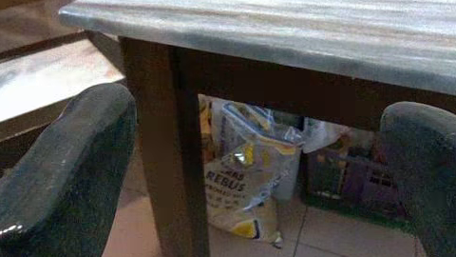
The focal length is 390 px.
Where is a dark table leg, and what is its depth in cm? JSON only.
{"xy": [169, 126], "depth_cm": 47.0}
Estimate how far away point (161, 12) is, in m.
0.382
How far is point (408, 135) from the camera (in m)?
0.089
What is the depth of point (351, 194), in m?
1.008
